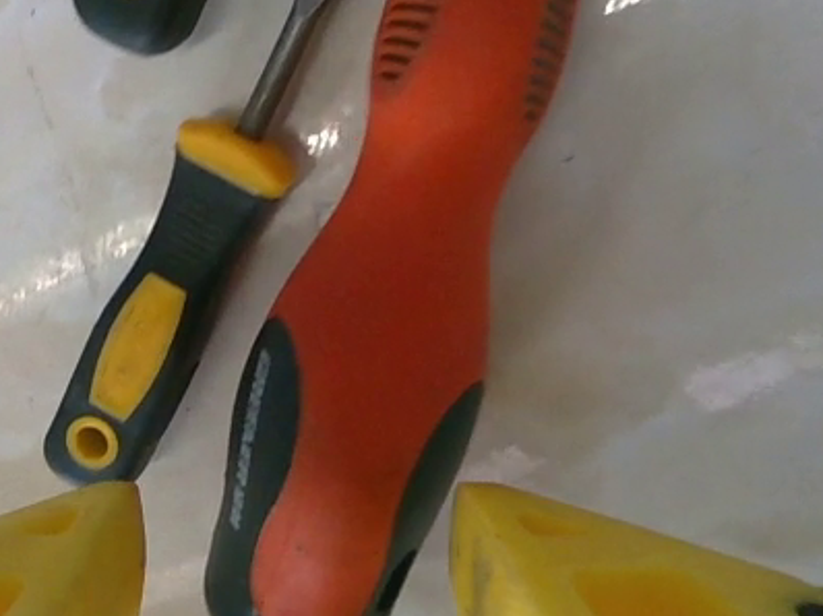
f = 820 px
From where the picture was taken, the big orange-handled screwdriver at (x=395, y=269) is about 9.5 centimeters away.
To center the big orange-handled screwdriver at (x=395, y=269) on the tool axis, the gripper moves 1.2 centimeters to the right and 2.5 centimeters up.
